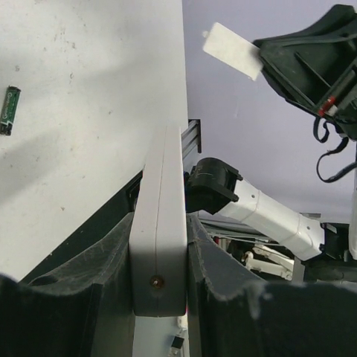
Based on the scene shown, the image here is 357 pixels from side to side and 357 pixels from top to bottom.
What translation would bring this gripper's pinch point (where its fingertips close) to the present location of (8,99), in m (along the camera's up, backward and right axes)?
(0.087, -0.129, -0.141)

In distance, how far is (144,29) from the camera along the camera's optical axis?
517mm

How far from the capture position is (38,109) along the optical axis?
31.9cm

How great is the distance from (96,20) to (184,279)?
1.253ft

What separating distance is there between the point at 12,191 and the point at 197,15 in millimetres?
609

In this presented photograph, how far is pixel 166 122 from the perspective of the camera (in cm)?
64.7

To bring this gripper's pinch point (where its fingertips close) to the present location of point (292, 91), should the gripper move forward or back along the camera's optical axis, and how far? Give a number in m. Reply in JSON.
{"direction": "forward", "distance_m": 0.150}

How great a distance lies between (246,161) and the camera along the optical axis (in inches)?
33.45

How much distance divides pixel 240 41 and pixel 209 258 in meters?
0.223

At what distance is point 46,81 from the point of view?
32.6cm

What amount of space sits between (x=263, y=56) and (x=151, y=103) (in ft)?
1.056

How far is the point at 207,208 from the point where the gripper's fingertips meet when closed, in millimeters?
406

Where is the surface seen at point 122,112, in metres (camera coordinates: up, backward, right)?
(0.098, -0.480, -0.083)

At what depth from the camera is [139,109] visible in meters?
0.528

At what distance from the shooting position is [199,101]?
82.1 cm

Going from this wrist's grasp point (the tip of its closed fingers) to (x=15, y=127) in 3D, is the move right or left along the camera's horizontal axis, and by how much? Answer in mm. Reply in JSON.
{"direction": "left", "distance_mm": 144}

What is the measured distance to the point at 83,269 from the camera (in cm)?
8.2

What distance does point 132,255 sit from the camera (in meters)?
0.103

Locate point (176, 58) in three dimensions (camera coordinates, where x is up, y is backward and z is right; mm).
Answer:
(246, -661, -6)

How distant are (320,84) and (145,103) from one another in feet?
1.021

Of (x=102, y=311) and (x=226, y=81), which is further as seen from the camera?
(x=226, y=81)

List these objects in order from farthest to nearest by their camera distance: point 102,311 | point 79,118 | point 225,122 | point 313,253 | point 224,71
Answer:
point 225,122
point 224,71
point 313,253
point 79,118
point 102,311

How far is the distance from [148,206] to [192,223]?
1.9cm

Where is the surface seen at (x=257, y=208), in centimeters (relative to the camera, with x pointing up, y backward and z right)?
(-5.0, -54.0, 13.1)

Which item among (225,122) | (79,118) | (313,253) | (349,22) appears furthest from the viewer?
(225,122)

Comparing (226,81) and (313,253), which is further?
(226,81)
